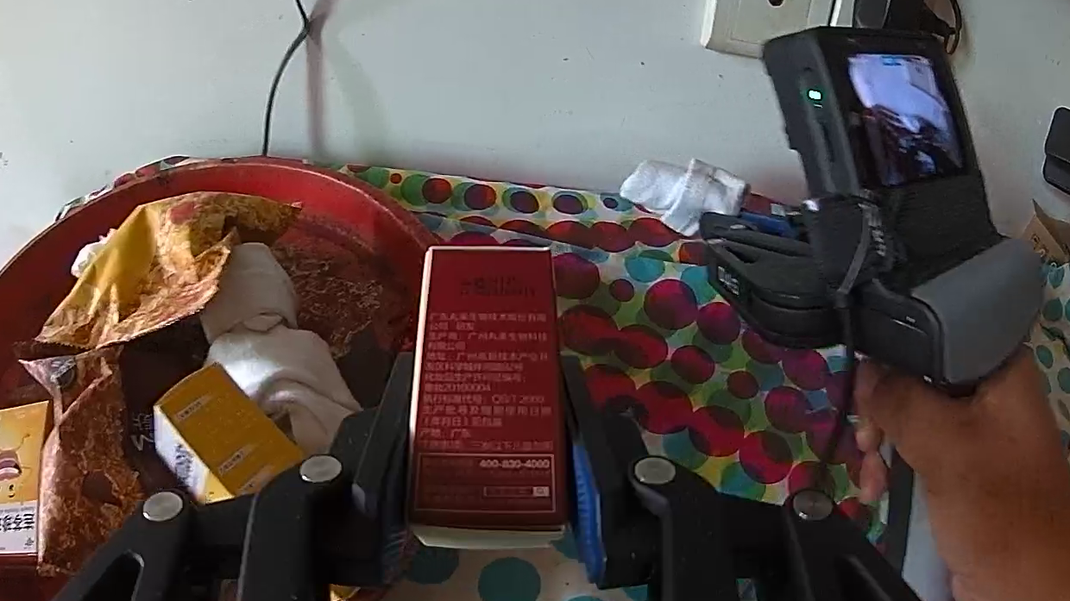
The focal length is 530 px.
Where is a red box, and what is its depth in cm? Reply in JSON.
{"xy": [487, 447], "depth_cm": 8.7}
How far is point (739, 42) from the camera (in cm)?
29.3
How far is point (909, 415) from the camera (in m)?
0.111
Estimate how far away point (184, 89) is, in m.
0.371
